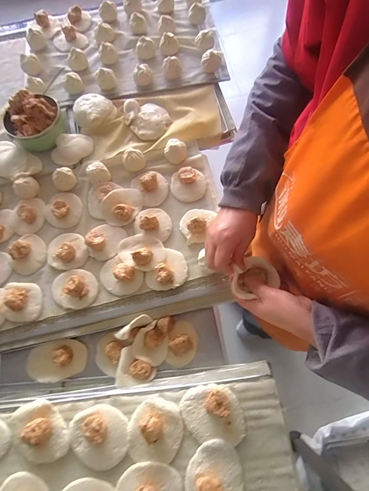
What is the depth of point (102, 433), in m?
0.43
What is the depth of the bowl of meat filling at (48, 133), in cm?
70.6
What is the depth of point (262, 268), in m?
0.43
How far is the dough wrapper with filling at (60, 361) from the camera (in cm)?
57.5
